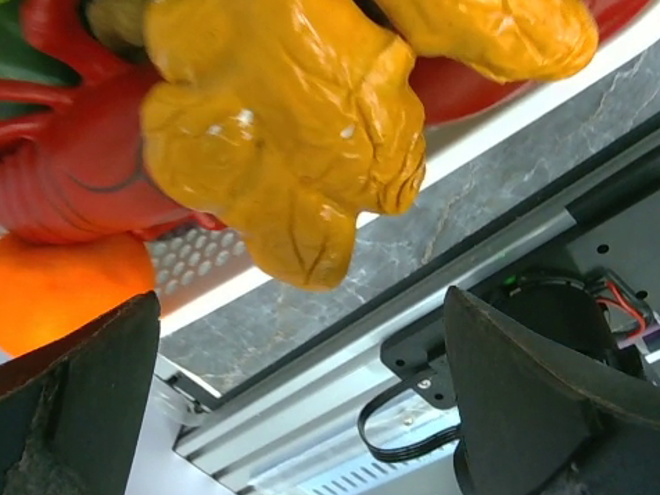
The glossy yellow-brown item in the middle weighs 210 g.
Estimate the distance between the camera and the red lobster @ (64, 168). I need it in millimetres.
173 mm
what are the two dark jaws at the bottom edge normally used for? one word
Gripping
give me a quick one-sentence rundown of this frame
A gripper's dark jaws are over shiny fake-looking food in a white-rimmed container on a grey marbled surface, with a metal rail and black hardware at the lower right.
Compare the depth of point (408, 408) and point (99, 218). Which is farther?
Point (408, 408)
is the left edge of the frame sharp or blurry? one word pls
Blurry
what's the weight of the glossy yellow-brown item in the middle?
It weighs 210 g.
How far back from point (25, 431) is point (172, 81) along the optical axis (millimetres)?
48 mm
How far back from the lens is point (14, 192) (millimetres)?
194 mm
